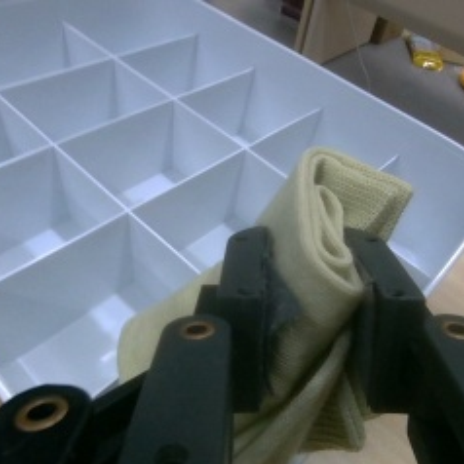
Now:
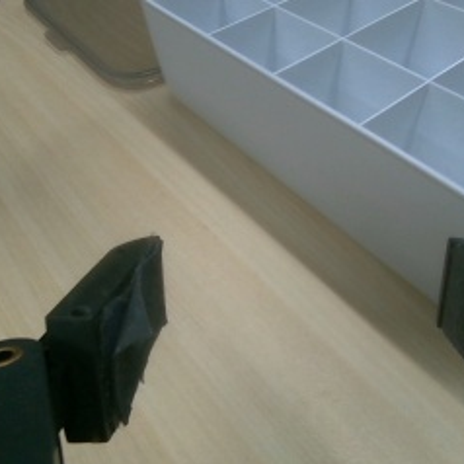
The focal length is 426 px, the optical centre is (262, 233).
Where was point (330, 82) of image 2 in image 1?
[50, 188]
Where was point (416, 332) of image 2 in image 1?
out of view
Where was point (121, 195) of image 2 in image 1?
out of view
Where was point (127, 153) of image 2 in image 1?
out of view
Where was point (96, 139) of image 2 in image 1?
out of view
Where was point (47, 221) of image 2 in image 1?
out of view
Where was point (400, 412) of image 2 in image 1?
out of view
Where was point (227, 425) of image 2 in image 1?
out of view
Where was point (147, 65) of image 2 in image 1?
out of view
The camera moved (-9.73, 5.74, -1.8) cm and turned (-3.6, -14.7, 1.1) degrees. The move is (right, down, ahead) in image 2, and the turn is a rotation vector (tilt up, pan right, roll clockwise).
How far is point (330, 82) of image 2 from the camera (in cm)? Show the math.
In image 1: (50, 188)
Lens distortion: small
Without the rotation = (50, 188) rotated by (3.6, 14.7, -1.1) degrees = (171, 168)
Parallax in x = 171 − 330 = -159 px
Pixels from centre = 171 − 262 = -91 px
Depth = (focal length × move right − pixels from centre × move ahead) / parallax = (426 × (-9.73) − (-91) × (-1.8)) / (-159) = (-4144.98 − 163.8) / (-159) = -4308.78 / (-159) = 27.1 cm
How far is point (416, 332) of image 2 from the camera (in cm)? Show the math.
In image 1: out of view, so can't triangulate
Estimated depth ≈ 19.8 cm
